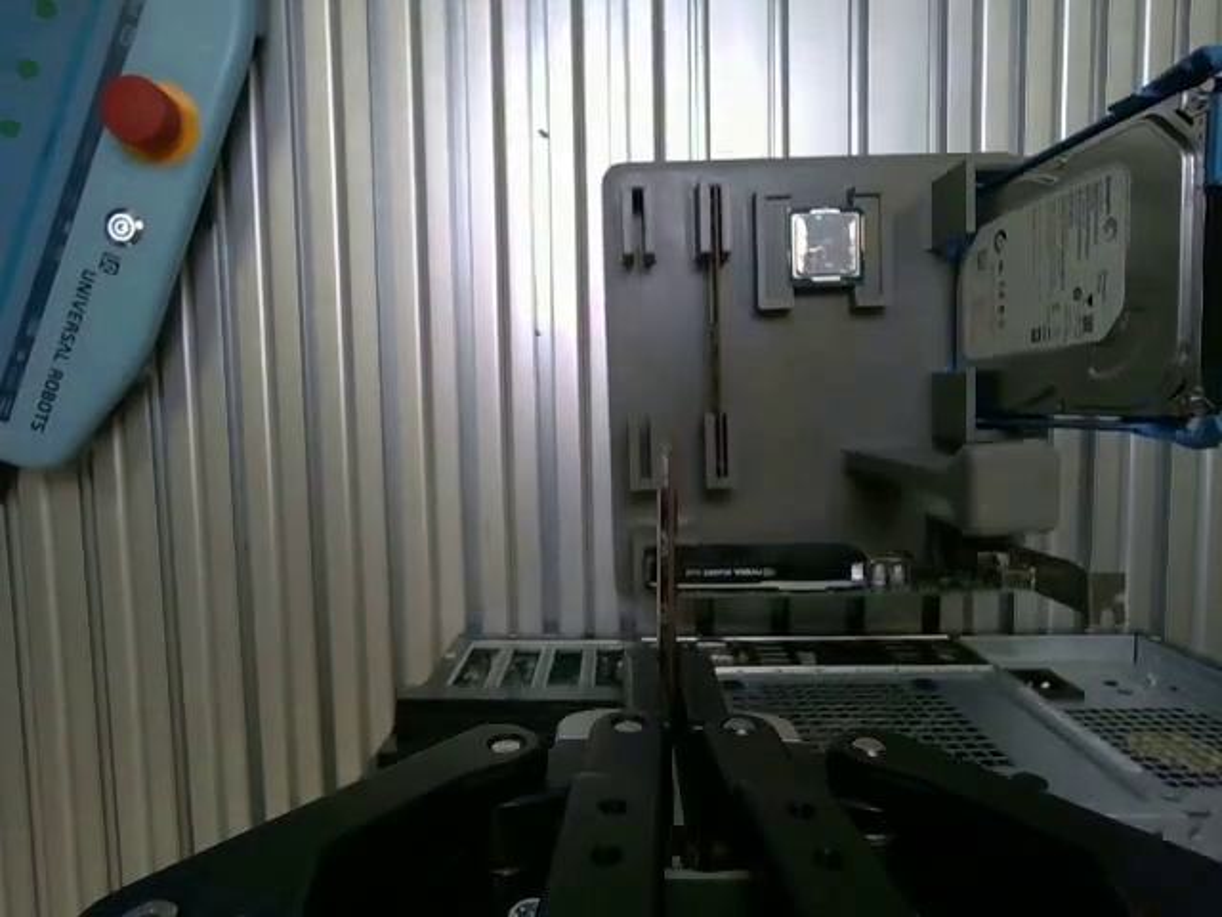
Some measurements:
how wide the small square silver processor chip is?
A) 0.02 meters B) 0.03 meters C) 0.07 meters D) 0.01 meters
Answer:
B
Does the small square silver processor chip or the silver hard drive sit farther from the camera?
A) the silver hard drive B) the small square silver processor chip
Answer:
B
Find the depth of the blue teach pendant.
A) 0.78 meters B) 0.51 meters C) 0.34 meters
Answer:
C
